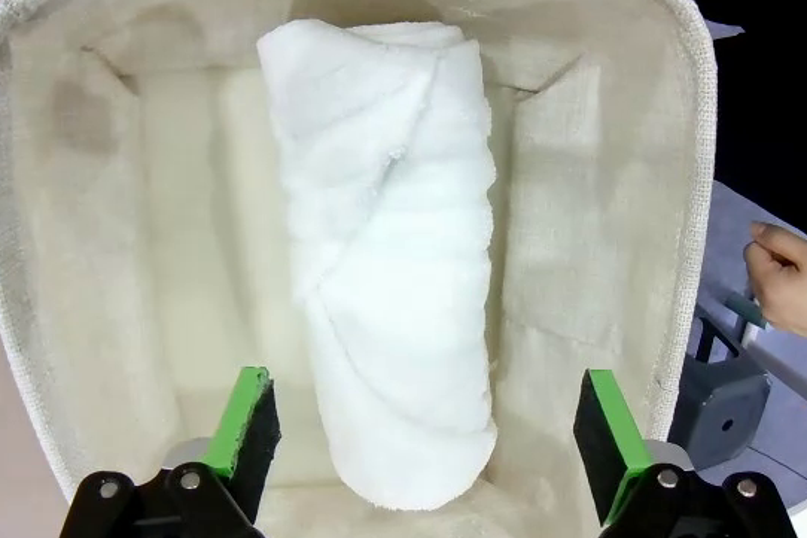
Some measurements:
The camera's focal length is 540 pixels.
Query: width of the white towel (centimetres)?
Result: 7.4
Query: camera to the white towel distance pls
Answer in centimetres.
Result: 18.8
